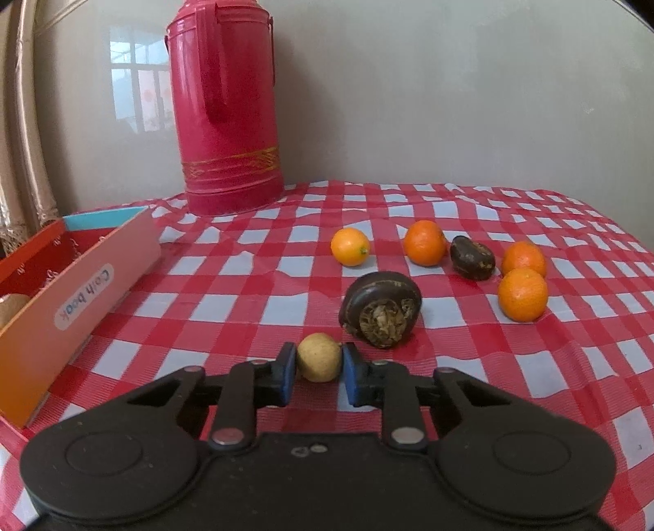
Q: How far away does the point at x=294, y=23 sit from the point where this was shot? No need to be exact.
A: Estimated at 37 cm.
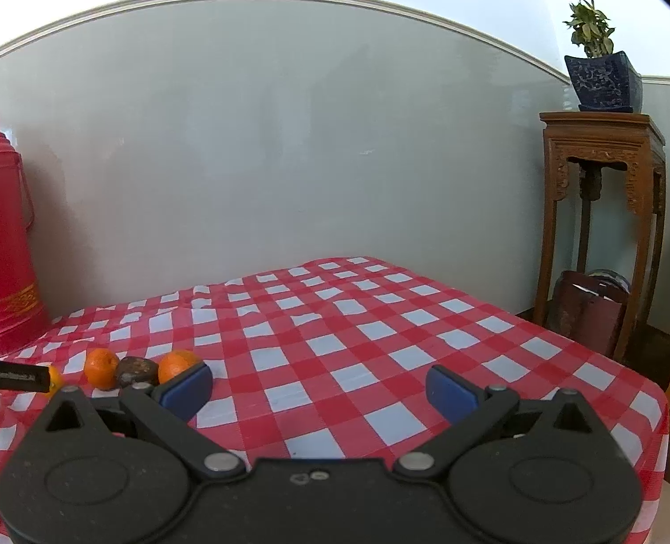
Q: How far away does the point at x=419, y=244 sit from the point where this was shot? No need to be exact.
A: Estimated at 70 cm.
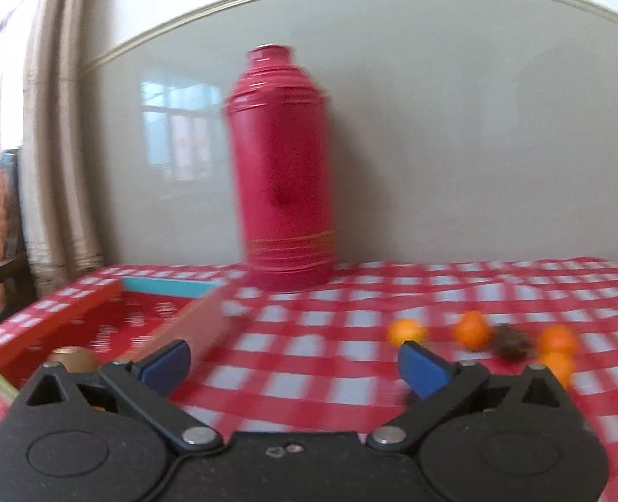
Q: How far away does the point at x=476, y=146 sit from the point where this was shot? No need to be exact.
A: Estimated at 48 cm.
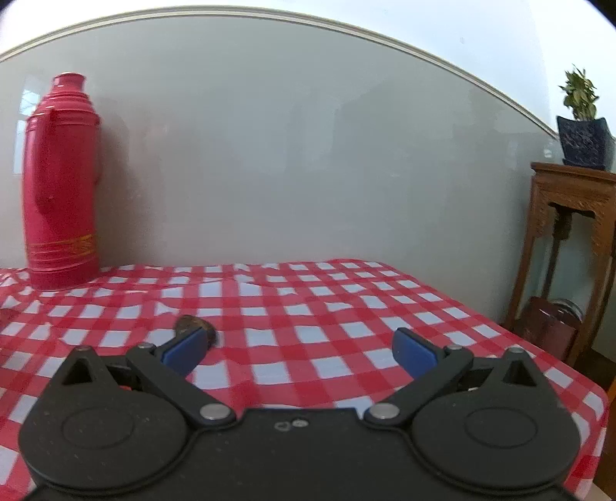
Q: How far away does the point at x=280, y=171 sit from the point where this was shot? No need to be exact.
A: Estimated at 55 cm.
